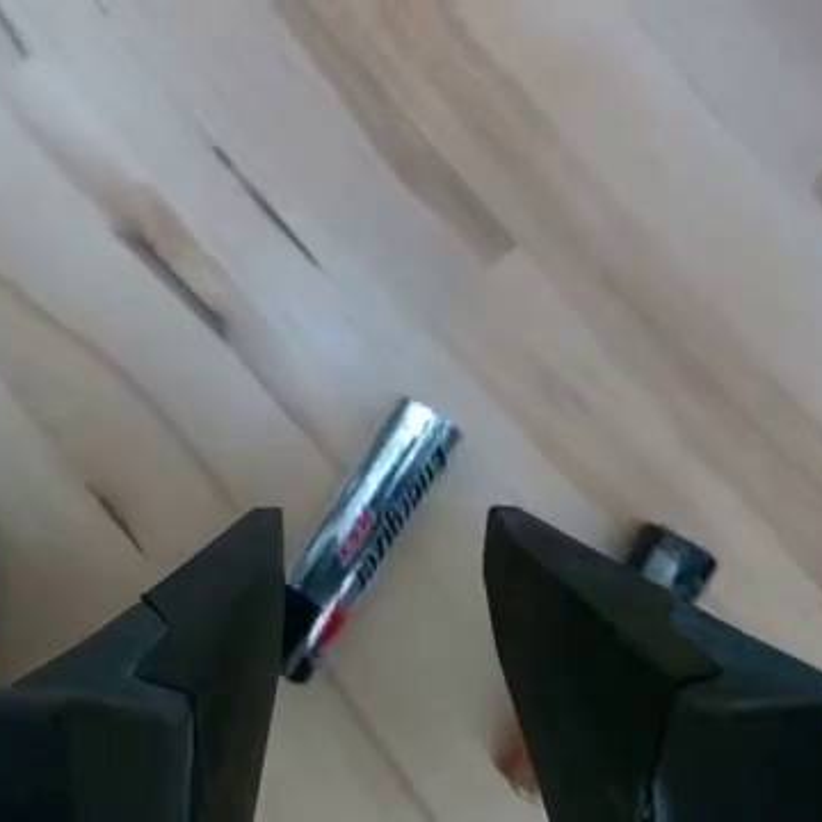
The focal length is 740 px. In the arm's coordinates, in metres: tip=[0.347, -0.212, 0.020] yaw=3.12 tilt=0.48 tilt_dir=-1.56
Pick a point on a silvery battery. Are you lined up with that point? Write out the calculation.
Silvery battery: at (359, 537)
Spot straight below the gripper: (377, 533)
Offset right in the image ≈ -0.003 m
Offset up in the image ≈ -0.001 m
Image right, in the arm's axes = (cos(yaw), sin(yaw)) = (cos(3.12), sin(3.12)) = (-1.000, 0.022)
Image up, in the arm's axes = (-sin(yaw), cos(yaw)) = (-0.022, -1.000)
Move = offset right × image right + offset up × image up = -0.003 × (-1.000, 0.022) + (-0.001) × (-0.022, -1.000) = (0.003, 0.001) m
Goal = tip + move = (0.347, -0.212) + (0.003, 0.001) = (0.350, -0.211) m
Distance to move = √(0.003² + 0.001²) = 0.003 m
Lined up (within 0.02 m)? 0.003 < 0.02, so yes
